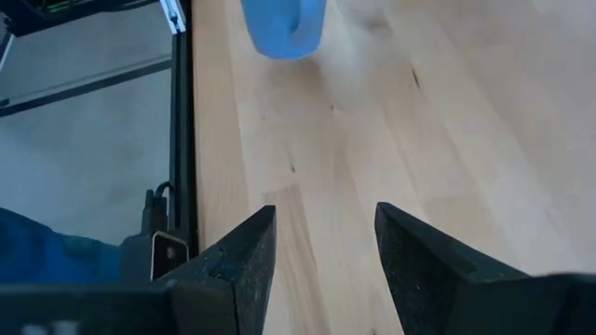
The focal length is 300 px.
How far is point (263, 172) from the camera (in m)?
0.286
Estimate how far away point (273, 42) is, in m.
0.268
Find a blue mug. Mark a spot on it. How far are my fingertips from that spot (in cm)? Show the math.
Where the fingertips would meet: pixel (327, 219), depth ≈ 10.9 cm
Blue mug: pixel (284, 21), depth ≈ 25.3 cm
Ahead = object depth − fingertip depth = 25.3 − 10.9 = 14.4 cm
Right of the fingertips ≈ -2.2 cm
Down from the fingertips ≈ -14.0 cm
Total distance = √(ahead² + right² + down²) = √(14.4² + (-2.2)² + (-14.0)²) = 20.2 cm
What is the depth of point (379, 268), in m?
0.230
